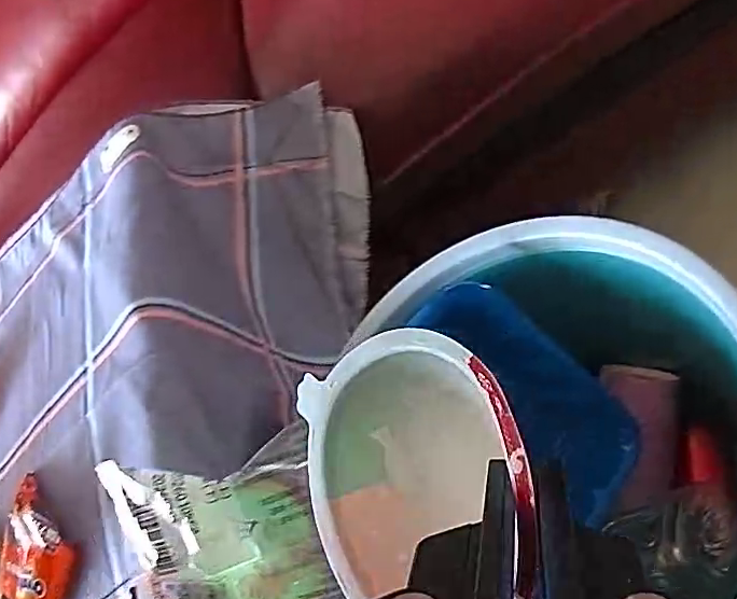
Operator: Check which of the spot at pixel x=736, y=166 and the spot at pixel x=100, y=183 is farther from the camera. Answer in JSON.
Robot: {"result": "spot at pixel x=736, y=166"}
Operator: I want to know how far the spot at pixel x=177, y=64 is from the camera. Answer in centimeters. Answer in JSON.
Robot: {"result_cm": 71.6}
Operator: I'm checking: the spot at pixel x=726, y=595 further than 10 centimeters from the camera? Answer in JSON.
Robot: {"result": true}
